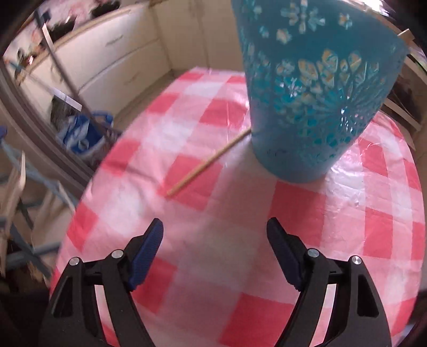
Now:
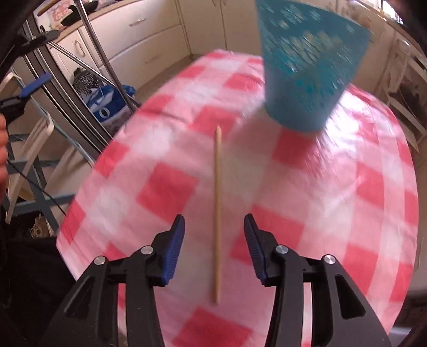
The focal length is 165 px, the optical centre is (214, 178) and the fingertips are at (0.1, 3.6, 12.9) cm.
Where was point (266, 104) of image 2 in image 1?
[255, 147]
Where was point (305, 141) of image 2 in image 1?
[306, 197]
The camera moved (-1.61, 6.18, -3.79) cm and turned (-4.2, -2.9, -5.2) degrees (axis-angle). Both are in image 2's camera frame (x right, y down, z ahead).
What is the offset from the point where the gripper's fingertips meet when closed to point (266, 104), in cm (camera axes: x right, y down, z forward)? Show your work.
In image 1: (255, 147)
Lens distortion: too large to triangulate
Depth by eye: about 20.1 cm
Right of the camera: about 7.1 cm
Down from the camera: about -10.2 cm
Offset = (right, down, depth) - fingertips = (7.1, -10.2, 20.1) - (0.1, 3.6, 12.9) = (7.0, -13.8, 7.2) cm
Between the fingers? no
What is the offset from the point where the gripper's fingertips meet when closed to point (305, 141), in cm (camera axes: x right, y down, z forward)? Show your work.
In image 1: (306, 197)
Lens distortion: too large to triangulate
Depth by eye: about 17.6 cm
Right of the camera: about 11.1 cm
Down from the camera: about -4.5 cm
Offset = (right, down, depth) - fingertips = (11.1, -4.5, 17.6) - (0.1, 3.6, 12.9) = (11.0, -8.1, 4.7) cm
Between the fingers? no
